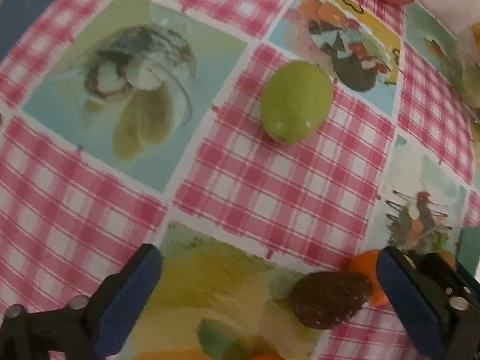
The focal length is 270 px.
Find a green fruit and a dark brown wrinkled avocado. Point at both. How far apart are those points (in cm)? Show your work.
Green fruit: at (297, 95), depth ≈ 13.3 cm
Dark brown wrinkled avocado: at (324, 299), depth ≈ 11.9 cm
Gap in the image plane ≈ 10.3 cm
Depth gap = 13.3 − 11.9 = 1.4 cm
Total distance = √(gap in the image plane² + depth gap²) = √(10.3² + 1.4²) = 10.4 cm
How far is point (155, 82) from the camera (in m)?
0.143
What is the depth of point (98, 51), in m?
0.133
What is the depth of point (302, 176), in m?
0.161
